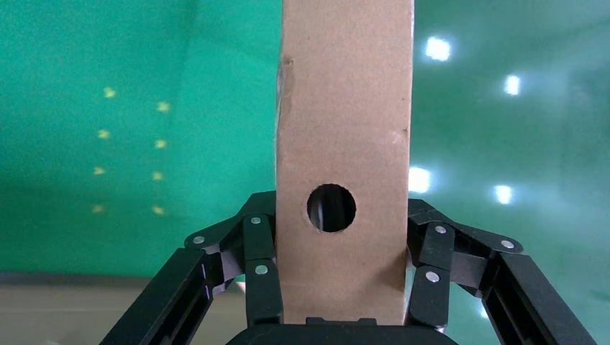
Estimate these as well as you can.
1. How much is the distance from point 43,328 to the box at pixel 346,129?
42.8 centimeters
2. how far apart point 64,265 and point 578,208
108.8 centimeters
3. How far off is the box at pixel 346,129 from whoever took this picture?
11.5 centimeters
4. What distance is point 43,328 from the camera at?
34.6 centimeters
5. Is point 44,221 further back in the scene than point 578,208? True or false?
false
